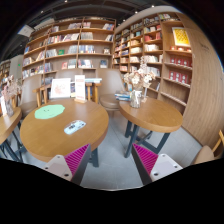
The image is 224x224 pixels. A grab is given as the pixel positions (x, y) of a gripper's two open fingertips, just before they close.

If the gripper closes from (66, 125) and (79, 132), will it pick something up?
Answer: Yes

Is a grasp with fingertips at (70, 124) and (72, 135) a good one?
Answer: No

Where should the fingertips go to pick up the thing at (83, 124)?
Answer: [[71, 121], [82, 129]]

